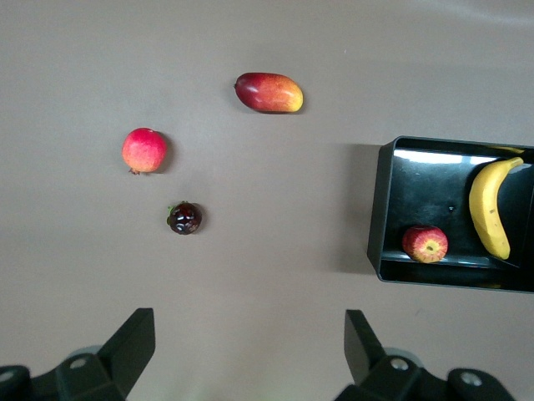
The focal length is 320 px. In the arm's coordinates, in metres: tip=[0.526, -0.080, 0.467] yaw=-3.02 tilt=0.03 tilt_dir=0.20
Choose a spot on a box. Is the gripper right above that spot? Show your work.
Box: pixel (382, 200)
Going straight down, the gripper lands at: (271, 214)
Offset right in the picture ~ 0.193 m
Offset up in the picture ~ 0.028 m
Picture right, in the arm's axes = (cos(yaw), sin(yaw)) = (cos(-3.02), sin(-3.02)) = (-0.993, -0.121)
Picture up, in the arm's axes = (-sin(yaw), cos(yaw)) = (0.121, -0.993)
Move = offset right * picture right + offset up * picture up = 0.193 * (-0.993, -0.121) + 0.028 * (0.121, -0.993) = (-0.188, -0.051) m
Goal = tip + move = (0.526, -0.080) + (-0.188, -0.051) = (0.338, -0.131) m
Distance to move = sqrt((-0.188)**2 + (-0.051)**2) = 0.195 m
Lined up (within 0.02 m)? 0.195 >= 0.02, so no
